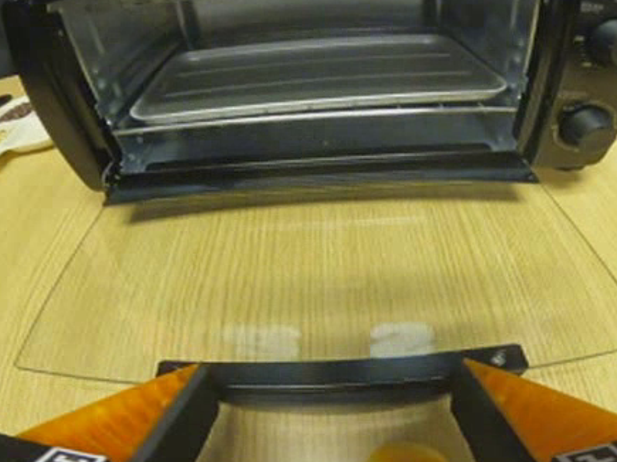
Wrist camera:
Measure the straight-line distance from the white dish at pixel (4,136) to point (464,189). Measure in mm. Number only.
Answer: 488
Measure the straight-line distance from point (156,428) to point (382,281). Measure in mm. Number only.
Answer: 180
Measure the straight-line distance from point (244,82) to point (546,367). Measure in mm. Number only.
Answer: 294
